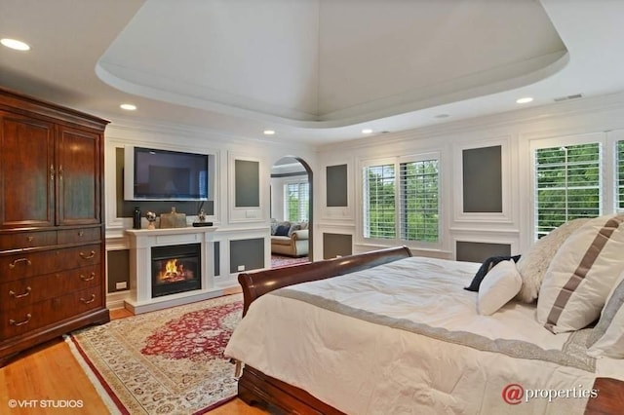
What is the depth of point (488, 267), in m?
2.190
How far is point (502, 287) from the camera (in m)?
1.715
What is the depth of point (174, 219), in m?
4.703
